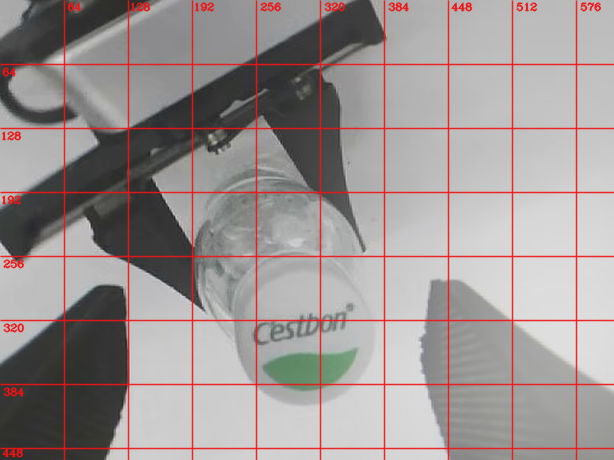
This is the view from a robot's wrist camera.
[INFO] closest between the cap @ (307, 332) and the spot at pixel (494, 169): The cap @ (307, 332).
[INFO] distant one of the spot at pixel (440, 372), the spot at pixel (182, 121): The spot at pixel (182, 121).
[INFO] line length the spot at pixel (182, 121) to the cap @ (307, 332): 87 millimetres.
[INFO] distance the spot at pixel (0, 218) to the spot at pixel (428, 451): 243 millimetres.
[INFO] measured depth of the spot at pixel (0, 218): 205 millimetres.
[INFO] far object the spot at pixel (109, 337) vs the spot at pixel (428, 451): The spot at pixel (428, 451).
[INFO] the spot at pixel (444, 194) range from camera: 311 millimetres.
